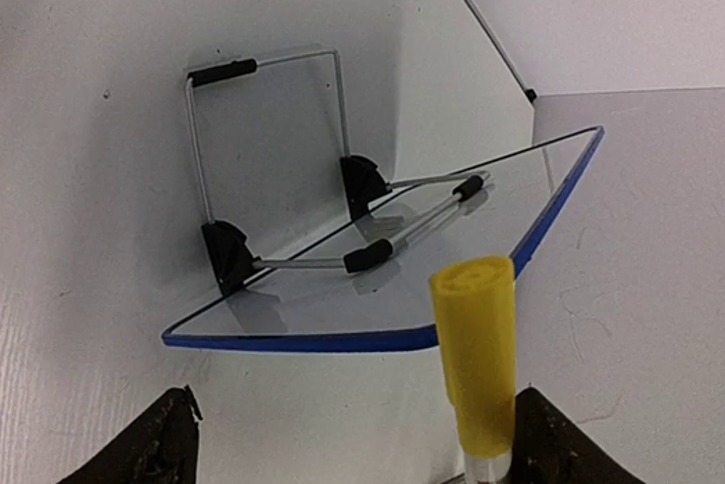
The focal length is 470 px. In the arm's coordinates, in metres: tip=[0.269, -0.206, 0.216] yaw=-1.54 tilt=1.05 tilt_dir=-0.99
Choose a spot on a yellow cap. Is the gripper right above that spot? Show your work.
Yellow cap: at (474, 305)
Where the gripper would land: (358, 412)
Offset right in the picture ≈ -0.018 m, ignoring height (the point only appears right of the landing spot because of the viewpoint)
Offset up in the picture ≈ 0.033 m
Picture right, in the arm's axes = (cos(yaw), sin(yaw)) = (cos(-1.54), sin(-1.54)) = (0.031, -1.000)
Picture up, in the arm's axes = (-sin(yaw), cos(yaw)) = (1.000, 0.031)
Move = offset right * picture right + offset up * picture up = -0.018 * (0.031, -1.000) + 0.033 * (1.000, 0.031) = (0.032, 0.019) m
Goal = tip + move = (0.269, -0.206) + (0.032, 0.019) = (0.301, -0.187) m
Length of the move = sqrt(0.032^2 + 0.019^2) = 0.037 m
Lined up (within 0.02 m)? 0.037 >= 0.02, so no
